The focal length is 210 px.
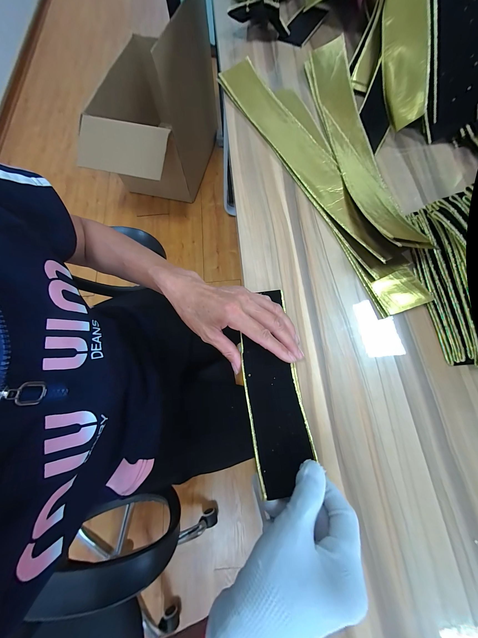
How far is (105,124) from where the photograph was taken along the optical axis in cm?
101.5

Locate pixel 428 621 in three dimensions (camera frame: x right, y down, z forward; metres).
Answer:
(0.168, 0.268, 0.188)

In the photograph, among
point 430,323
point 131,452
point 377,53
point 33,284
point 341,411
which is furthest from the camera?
point 377,53

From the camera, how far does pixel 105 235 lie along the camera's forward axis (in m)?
0.309

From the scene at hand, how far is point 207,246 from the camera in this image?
1308 mm

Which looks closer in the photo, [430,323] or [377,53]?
[430,323]

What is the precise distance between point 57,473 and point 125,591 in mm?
252

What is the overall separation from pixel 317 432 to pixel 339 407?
0.125ft

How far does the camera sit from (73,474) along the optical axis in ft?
0.567

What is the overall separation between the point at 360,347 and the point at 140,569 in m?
0.402

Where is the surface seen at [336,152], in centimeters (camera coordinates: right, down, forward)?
(15.7, -26.7, 34.2)

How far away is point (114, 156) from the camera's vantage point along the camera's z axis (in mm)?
1124

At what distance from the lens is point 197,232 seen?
131.2 centimetres

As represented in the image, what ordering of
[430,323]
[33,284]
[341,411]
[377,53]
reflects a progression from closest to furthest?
[33,284], [341,411], [430,323], [377,53]

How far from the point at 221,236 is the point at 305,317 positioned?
1153 mm

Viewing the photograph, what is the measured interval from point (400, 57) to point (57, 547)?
0.712 meters

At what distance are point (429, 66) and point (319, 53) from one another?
200 mm

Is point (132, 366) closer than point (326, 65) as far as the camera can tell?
Yes

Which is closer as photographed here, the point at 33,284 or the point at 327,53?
the point at 33,284

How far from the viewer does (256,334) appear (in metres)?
0.220

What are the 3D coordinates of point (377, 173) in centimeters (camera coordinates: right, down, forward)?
(21.3, -22.4, 32.8)

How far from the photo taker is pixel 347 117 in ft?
1.198

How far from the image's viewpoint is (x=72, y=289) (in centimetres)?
22.1
